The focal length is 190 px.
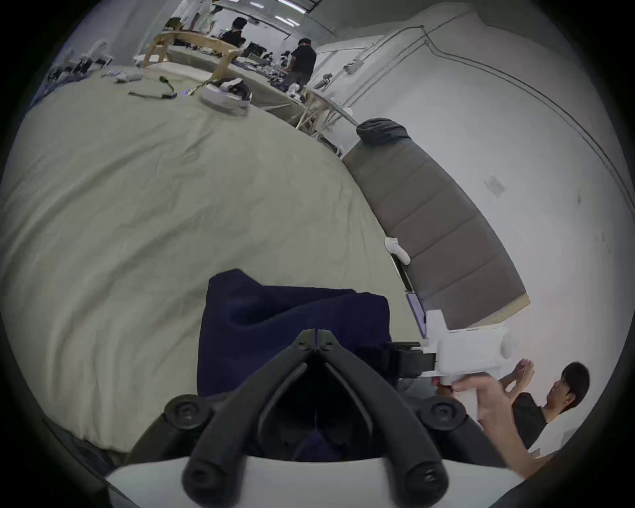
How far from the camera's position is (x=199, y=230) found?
22.6cm

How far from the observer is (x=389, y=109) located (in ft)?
8.325

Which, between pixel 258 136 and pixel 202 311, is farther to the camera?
pixel 258 136

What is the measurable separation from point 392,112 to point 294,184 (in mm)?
3323

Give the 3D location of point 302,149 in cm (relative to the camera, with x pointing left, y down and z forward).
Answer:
(6.3, -44.0, 70.8)

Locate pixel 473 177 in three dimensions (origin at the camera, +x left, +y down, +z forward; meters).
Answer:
(-1.696, -0.839, 1.476)

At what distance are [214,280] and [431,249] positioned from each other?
68.8cm

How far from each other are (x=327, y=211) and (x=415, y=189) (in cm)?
45.8

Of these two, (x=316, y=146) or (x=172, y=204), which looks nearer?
(x=172, y=204)

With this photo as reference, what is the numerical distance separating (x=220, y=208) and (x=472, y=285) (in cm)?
72.4

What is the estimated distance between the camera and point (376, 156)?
34.91 inches

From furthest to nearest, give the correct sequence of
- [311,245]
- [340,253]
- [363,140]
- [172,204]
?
[363,140] → [340,253] → [311,245] → [172,204]

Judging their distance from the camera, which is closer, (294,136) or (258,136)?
(258,136)

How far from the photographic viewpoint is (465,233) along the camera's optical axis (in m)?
0.526

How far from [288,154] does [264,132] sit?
0.449 feet

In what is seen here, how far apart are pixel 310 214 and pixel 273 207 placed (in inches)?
4.26

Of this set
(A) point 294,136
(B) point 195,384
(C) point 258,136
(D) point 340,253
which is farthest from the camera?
(A) point 294,136

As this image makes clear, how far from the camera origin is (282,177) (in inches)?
18.00

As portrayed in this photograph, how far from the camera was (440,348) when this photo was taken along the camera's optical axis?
7.42 inches

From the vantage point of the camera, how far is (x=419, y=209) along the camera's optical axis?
2.217 feet

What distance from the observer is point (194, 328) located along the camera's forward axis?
0.529ft

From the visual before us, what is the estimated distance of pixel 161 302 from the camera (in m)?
0.148

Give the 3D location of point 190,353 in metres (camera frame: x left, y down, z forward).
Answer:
(0.127, 0.099, 0.144)
